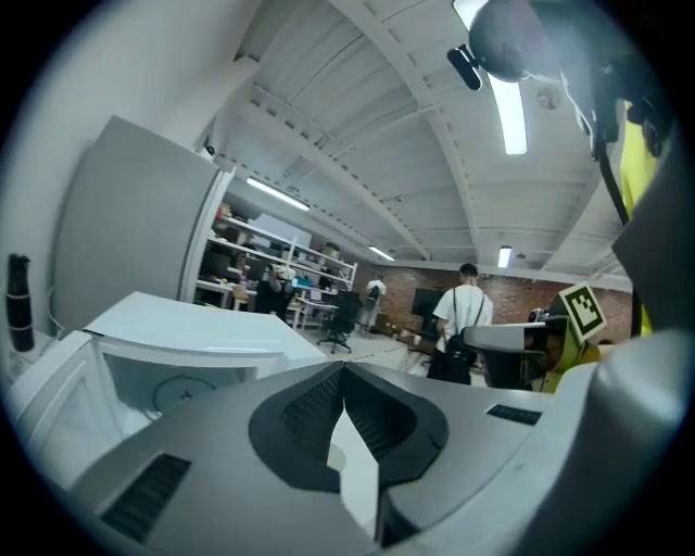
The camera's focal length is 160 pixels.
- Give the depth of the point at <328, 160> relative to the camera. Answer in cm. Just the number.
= 203.7
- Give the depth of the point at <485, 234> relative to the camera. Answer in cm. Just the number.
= 263.8
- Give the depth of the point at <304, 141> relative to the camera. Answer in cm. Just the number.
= 175.7
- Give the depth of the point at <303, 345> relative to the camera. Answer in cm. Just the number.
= 36.5
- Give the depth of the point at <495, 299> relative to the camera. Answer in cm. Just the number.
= 323.2
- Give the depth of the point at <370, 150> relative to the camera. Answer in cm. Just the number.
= 176.4
